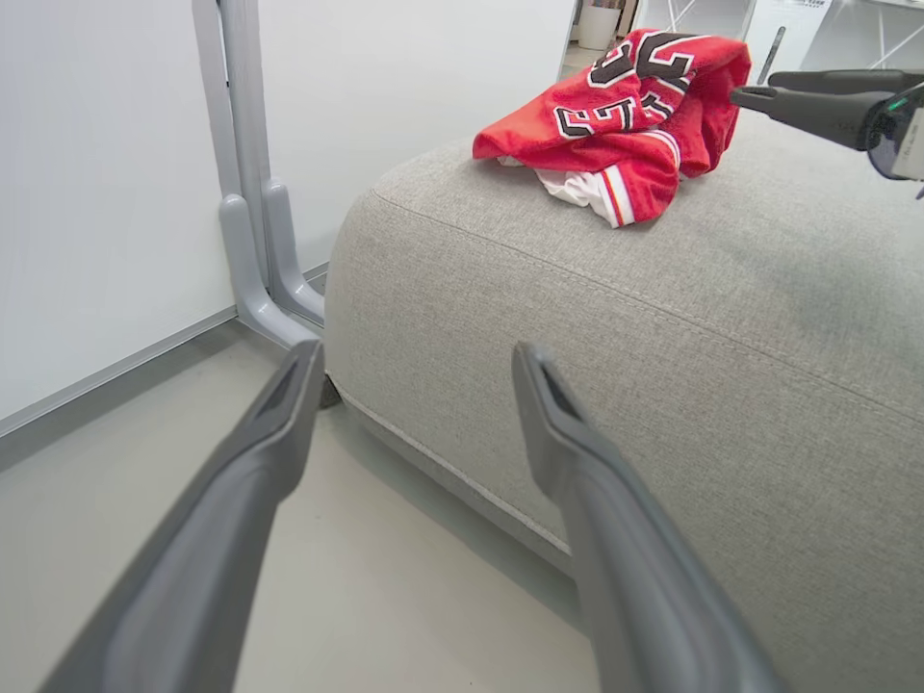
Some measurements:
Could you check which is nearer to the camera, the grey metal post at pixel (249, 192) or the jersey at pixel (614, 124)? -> The jersey is closer.
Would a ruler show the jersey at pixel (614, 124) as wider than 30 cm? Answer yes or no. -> no
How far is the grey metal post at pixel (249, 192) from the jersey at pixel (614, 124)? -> Around 44.2 cm, point to point.
